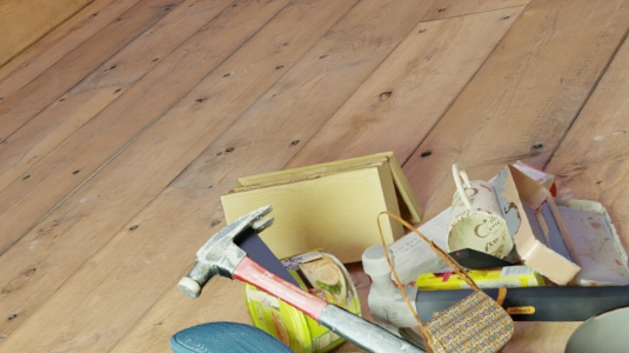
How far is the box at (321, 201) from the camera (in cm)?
151.7
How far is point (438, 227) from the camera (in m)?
1.401
